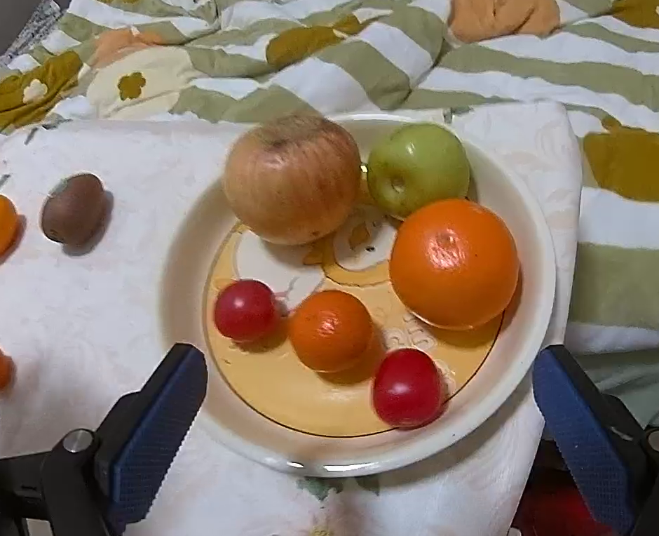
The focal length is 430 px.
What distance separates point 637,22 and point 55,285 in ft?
3.19

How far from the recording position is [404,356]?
0.17 meters

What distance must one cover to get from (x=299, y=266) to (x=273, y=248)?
0.02 meters

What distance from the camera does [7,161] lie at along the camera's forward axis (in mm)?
421

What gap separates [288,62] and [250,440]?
0.66 m

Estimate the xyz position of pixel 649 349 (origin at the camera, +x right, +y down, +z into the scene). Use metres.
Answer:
(0.307, 0.087, 0.329)

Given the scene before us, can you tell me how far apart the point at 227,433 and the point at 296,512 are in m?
0.05

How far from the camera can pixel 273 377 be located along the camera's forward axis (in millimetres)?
207

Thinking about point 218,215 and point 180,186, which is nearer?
point 218,215

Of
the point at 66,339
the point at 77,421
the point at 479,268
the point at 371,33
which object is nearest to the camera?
the point at 479,268

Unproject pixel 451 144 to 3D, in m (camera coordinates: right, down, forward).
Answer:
(0.059, -0.060, 0.199)

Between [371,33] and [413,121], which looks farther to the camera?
[371,33]

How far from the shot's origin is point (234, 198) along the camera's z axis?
20.9cm

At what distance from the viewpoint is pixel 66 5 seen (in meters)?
1.21

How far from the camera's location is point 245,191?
7.93 inches

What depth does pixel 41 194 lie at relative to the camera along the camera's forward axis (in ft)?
1.17

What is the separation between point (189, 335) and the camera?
21.6 centimetres

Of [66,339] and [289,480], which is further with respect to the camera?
[66,339]

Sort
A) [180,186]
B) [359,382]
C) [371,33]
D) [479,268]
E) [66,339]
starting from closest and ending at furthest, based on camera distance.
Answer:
[479,268], [359,382], [66,339], [180,186], [371,33]

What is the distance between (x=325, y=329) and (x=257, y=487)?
0.283 ft

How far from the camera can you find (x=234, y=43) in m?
0.75

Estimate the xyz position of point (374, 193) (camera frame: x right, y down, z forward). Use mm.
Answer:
(23, -38, 219)

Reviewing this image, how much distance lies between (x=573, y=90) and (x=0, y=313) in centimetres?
73.7
